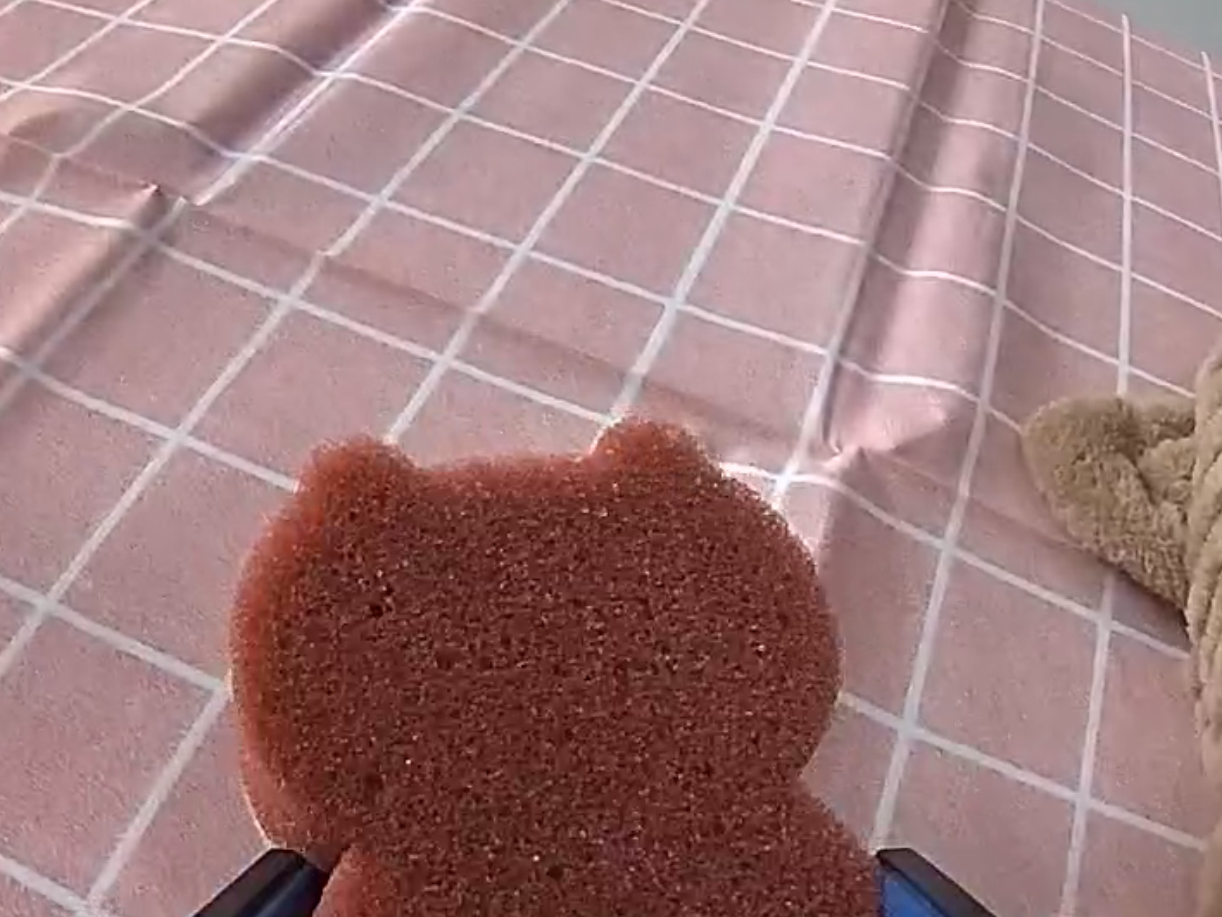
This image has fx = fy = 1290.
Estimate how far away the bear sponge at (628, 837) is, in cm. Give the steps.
True size ~ 5.3 cm
Endpoints: (334, 875), (829, 812)
Size in the image = sqrt((829 - 334)**2 + (875 - 812)**2) = 499 px
Depth = focal length * true size / size in the image = 1290 * 5.3 / 499 = 13.7 cm
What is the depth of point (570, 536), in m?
0.15
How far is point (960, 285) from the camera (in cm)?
32.0
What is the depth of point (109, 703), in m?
0.21
